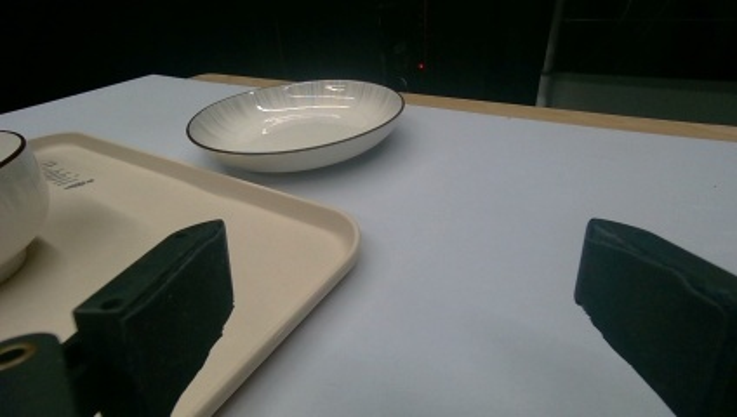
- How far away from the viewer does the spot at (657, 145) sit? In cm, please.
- 29.2 cm.
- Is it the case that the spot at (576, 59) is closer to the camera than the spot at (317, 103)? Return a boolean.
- False
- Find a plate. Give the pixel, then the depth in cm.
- (296, 122), 37.2 cm
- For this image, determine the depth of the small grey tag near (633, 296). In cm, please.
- Not visible.
